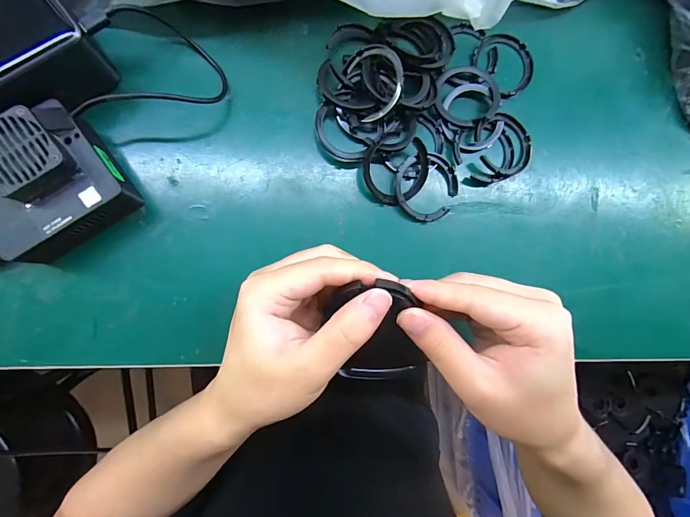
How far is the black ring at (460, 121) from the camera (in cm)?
27.3
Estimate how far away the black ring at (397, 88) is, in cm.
25.2
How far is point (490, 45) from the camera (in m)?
0.282
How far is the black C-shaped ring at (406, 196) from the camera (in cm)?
26.9
